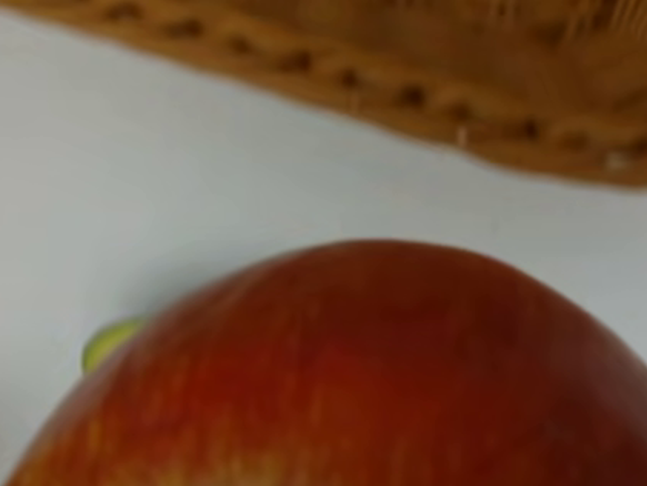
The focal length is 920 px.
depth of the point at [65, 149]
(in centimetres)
About 28.4 cm.
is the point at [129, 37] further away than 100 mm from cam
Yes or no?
Yes.
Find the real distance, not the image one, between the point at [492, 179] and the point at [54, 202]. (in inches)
About 5.2 in.
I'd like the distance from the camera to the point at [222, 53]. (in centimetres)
About 20.7 cm.
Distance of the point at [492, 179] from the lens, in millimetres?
About 271 mm.
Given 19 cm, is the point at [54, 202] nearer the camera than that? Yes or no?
No.
